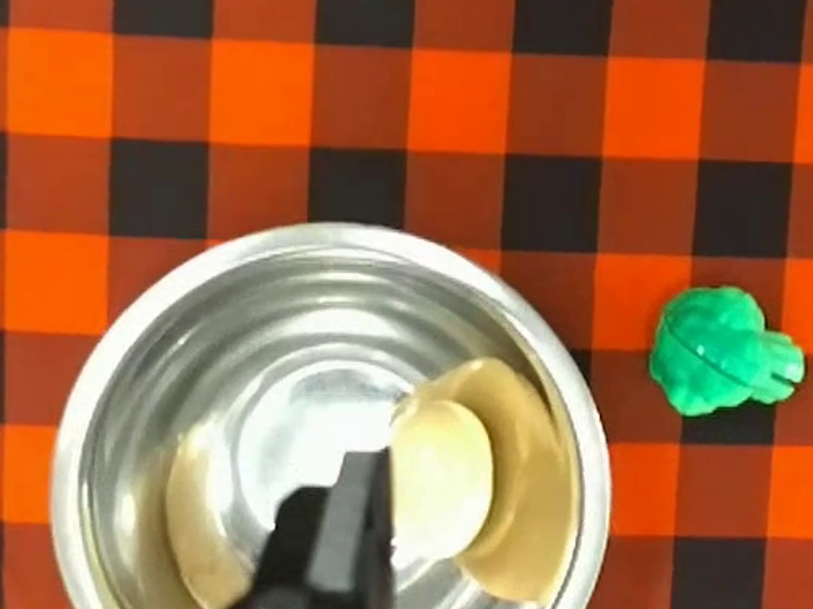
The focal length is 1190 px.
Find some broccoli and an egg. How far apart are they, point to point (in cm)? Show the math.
Broccoli: pixel (723, 351), depth ≈ 47.3 cm
Egg: pixel (443, 482), depth ≈ 46.8 cm
Gap in the image plane ≈ 12.3 cm
Depth gap = 47.3 - 46.8 = 0.5 cm
Distance = √(gap in the image plane² + depth gap²) = √(12.3² + 0.5²) = 12.3 cm
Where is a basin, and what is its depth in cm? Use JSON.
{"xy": [327, 241], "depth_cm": 43.0}
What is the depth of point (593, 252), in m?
0.508
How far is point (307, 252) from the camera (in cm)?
43.3
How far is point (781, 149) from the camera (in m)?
0.509
